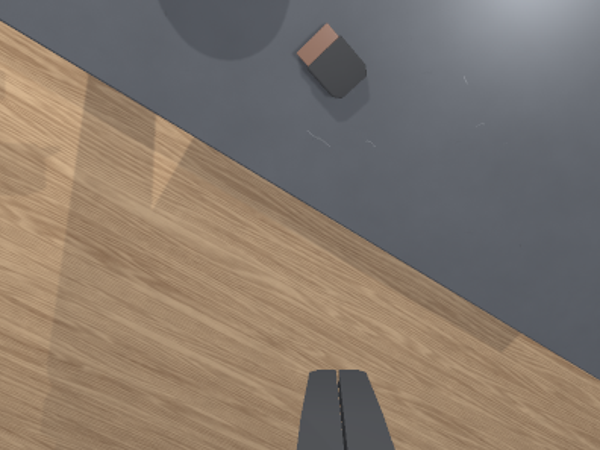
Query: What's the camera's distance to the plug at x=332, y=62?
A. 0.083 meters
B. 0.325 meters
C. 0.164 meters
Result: B.
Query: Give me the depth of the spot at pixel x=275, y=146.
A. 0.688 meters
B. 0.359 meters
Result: B.
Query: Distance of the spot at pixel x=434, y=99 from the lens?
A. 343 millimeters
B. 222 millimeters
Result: A.
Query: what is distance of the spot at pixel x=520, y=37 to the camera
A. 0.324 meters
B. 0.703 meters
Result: A.
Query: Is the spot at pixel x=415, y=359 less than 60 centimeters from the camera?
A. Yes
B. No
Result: B.
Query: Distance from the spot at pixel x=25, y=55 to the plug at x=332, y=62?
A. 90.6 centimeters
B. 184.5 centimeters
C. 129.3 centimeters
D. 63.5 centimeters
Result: A.
